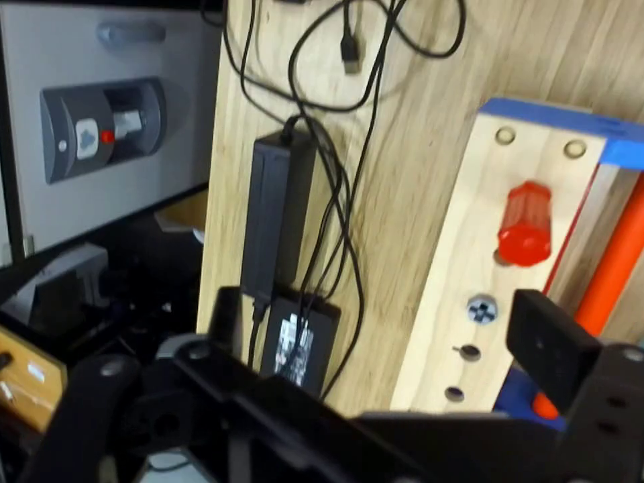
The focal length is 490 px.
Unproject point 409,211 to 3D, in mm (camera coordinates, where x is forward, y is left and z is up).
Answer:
(467, -81, 28)

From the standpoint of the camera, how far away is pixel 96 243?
193.7 centimetres

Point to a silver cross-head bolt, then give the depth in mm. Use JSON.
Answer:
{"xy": [481, 309], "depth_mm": 336}

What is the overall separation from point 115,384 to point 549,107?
0.341m

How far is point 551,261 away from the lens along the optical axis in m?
0.312

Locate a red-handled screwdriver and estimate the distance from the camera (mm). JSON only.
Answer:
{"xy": [526, 229], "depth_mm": 241}

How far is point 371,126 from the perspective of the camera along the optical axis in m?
0.451

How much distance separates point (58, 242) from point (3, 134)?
0.165 meters

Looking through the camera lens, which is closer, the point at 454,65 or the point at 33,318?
the point at 454,65

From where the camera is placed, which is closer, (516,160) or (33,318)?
(516,160)

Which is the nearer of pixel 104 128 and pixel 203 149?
pixel 104 128

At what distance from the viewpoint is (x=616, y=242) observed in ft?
1.135

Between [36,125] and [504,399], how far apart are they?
0.548m

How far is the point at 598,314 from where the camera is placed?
0.363 metres

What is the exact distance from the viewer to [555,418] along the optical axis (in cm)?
40.9

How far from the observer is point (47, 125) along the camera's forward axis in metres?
0.528

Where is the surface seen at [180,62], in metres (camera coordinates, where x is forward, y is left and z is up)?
(0.669, 0.195, 0.248)

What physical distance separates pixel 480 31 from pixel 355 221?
0.198 meters

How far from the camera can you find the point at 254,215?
1.523 feet
